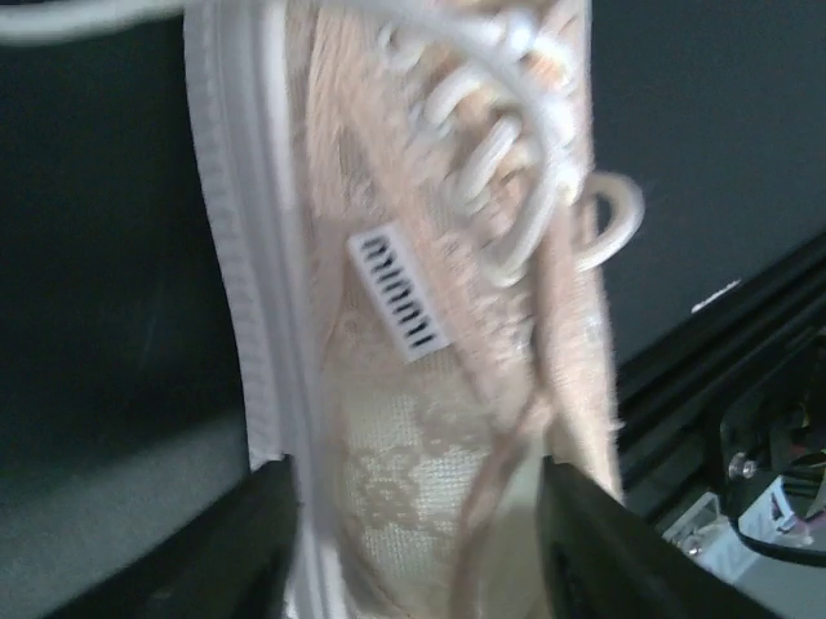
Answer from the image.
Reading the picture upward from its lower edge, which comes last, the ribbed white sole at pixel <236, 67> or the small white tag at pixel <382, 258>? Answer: the ribbed white sole
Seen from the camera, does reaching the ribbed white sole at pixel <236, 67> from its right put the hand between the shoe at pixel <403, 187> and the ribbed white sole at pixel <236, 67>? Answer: yes
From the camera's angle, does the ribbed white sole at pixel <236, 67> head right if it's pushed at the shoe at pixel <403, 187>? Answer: yes
